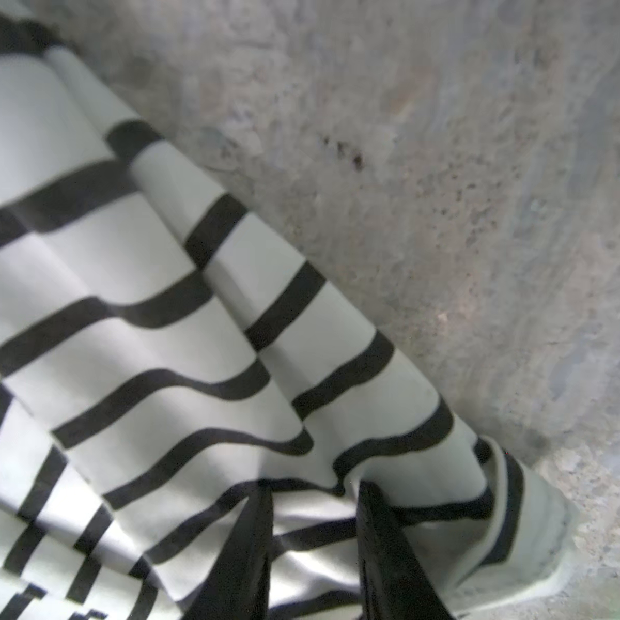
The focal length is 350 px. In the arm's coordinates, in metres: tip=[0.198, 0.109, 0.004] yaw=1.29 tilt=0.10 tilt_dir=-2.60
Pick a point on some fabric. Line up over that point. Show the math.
Fabric: pixel (83, 356)
Spot straight below the gripper: (308, 504)
Gap right in the image ≈ -0.042 m
Gap up in the image ≈ 0.049 m
Image right, in the arm's axes = (cos(yaw), sin(yaw)) = (cos(1.29), sin(1.29)) = (0.277, 0.961)
Image up, in the arm's axes = (-sin(yaw), cos(yaw)) = (-0.961, 0.277)
Move = gap right * image right + gap up * image up = -0.042 * (0.277, 0.961) + 0.049 * (-0.961, 0.277) = (-0.059, -0.027) m
New position = tip + move = (0.198, 0.109) + (-0.059, -0.027) = (0.139, 0.082) m
Length of the move = sqrt((-0.059)^2 + (-0.027)^2) = 0.065 m
Lined up to begin with (within 0.02 m)? 0.065 >= 0.02, so no
